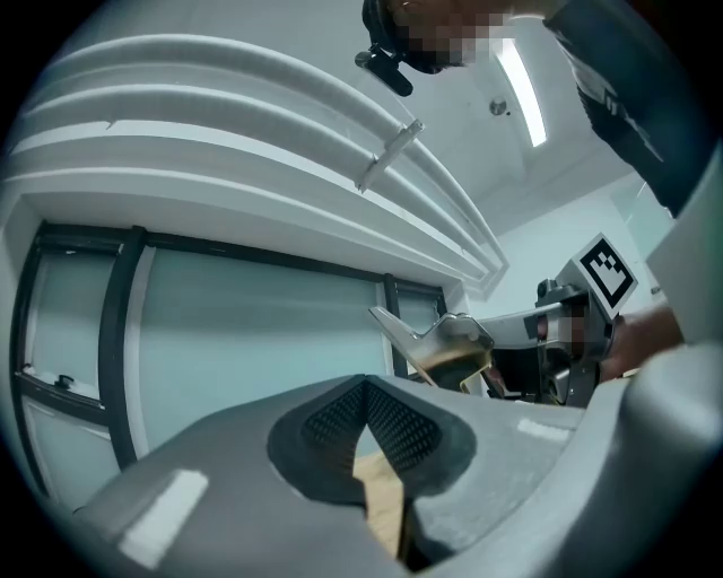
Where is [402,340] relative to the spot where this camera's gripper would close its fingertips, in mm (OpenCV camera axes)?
(32, -3, 55)

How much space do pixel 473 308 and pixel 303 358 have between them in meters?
1.899

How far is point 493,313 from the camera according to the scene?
2.105 m

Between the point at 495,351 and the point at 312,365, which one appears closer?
the point at 495,351

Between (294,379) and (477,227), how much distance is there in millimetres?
1625

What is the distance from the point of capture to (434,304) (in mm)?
1855

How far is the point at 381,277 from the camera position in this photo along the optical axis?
4.512 feet

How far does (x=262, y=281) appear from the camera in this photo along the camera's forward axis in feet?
2.798

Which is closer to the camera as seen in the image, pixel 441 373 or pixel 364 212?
pixel 441 373

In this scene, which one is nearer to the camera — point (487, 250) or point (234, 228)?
point (234, 228)

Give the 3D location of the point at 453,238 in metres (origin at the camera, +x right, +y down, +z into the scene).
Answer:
(0.752, -0.431, 1.282)

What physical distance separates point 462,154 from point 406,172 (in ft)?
2.872

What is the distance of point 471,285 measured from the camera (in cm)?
202.7

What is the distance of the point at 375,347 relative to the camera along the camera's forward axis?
1.181 meters

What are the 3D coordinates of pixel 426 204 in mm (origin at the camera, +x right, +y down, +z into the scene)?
(383, -517, 926)

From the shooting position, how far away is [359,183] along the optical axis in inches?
29.67

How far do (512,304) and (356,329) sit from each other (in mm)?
2236

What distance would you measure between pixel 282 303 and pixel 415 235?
3.398 ft

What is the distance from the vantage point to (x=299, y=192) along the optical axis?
2.475 ft

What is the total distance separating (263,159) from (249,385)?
1028 millimetres

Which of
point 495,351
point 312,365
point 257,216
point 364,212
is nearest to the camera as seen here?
point 495,351

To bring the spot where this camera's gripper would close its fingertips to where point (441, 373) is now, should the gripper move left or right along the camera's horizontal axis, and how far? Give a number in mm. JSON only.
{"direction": "right", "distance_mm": 67}

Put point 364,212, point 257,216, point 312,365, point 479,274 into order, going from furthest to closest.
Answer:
point 479,274 > point 364,212 > point 312,365 > point 257,216

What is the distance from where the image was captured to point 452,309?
1.762m

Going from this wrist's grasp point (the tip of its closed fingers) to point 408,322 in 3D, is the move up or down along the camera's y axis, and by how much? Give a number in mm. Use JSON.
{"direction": "down", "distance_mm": 228}

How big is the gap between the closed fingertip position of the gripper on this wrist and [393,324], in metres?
0.070

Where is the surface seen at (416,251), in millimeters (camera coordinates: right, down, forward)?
(425, -314, 1299)
